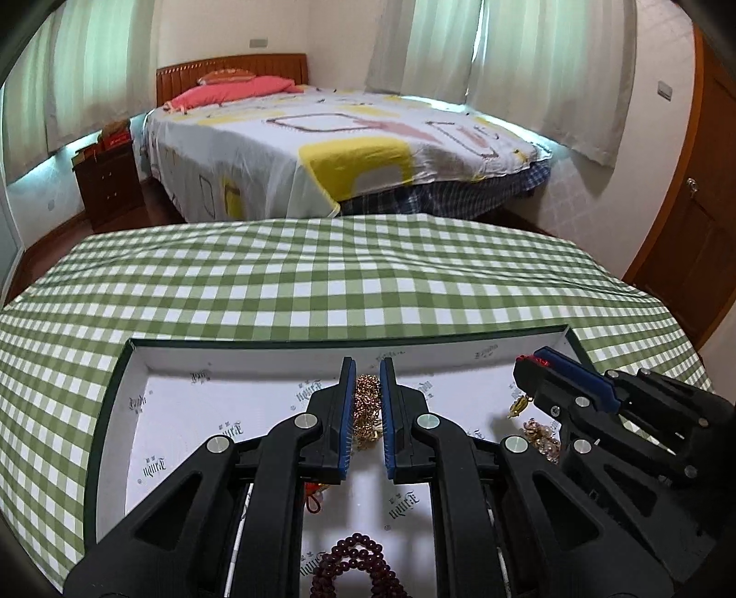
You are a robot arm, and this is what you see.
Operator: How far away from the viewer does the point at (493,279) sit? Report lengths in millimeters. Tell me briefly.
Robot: The point at (493,279) has a depth from the camera of 267 mm.
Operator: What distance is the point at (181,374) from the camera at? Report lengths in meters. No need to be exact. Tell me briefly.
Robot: The camera is separated from the point at (181,374) by 0.16 m.
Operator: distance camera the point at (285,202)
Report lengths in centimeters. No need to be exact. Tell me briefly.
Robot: The point at (285,202) appears at a camera distance of 37 cm.
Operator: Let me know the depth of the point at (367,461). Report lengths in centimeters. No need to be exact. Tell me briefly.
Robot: The point at (367,461) lies at roughly 14 cm from the camera.
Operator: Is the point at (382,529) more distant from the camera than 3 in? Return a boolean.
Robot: True
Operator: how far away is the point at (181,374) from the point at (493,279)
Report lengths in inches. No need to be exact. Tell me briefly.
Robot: The 3D distance between the point at (493,279) and the point at (181,374) comes to 11 in.
